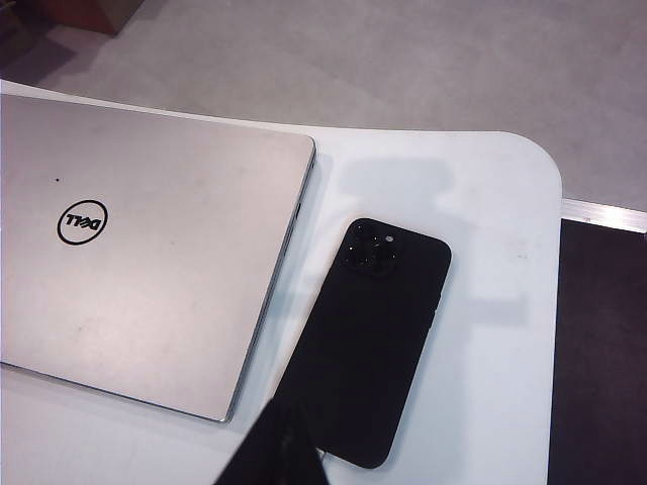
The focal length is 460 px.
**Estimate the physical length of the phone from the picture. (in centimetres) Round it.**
I'd guess 16 cm.

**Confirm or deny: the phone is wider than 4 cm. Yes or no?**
Yes

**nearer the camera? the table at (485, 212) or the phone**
Should be the phone.

